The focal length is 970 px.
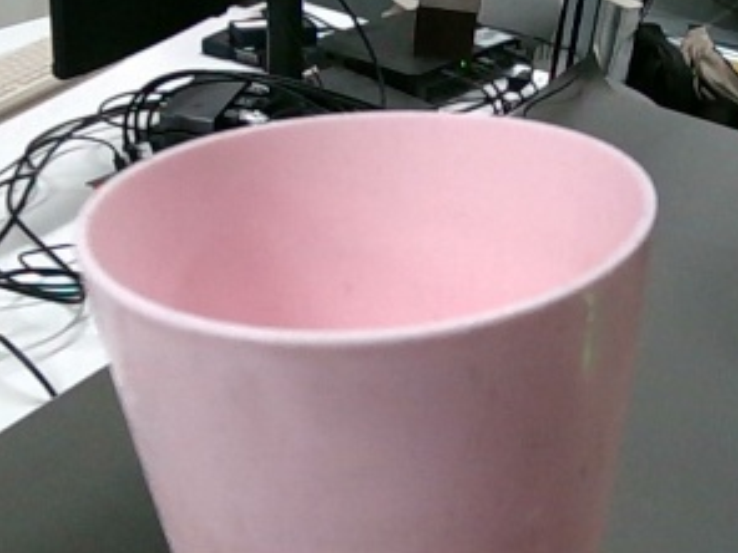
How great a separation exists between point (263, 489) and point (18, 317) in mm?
795

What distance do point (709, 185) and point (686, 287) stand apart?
0.254 metres

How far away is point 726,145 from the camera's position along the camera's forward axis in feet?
4.036

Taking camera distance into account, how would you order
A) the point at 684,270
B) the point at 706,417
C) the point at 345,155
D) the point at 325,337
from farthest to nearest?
the point at 684,270 → the point at 706,417 → the point at 345,155 → the point at 325,337

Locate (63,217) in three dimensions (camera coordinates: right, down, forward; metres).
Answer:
(-0.297, -0.057, 0.981)

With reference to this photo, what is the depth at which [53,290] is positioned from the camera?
2.865 ft

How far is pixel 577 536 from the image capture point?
0.378ft

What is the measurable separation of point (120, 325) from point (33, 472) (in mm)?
633

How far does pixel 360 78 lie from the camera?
4.075 feet

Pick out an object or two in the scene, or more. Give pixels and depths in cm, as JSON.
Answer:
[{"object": "cup", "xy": [382, 432], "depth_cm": 9.3}]

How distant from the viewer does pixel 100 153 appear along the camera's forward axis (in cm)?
110.4

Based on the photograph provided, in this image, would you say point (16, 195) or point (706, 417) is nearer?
point (706, 417)

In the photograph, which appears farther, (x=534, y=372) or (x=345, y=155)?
(x=345, y=155)

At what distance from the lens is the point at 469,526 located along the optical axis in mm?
102

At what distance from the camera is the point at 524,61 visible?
1.372m

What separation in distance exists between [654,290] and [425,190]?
81.8cm

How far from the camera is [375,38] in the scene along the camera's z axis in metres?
1.337

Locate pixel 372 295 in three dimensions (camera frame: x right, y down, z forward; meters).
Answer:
(0.001, 0.003, 0.154)
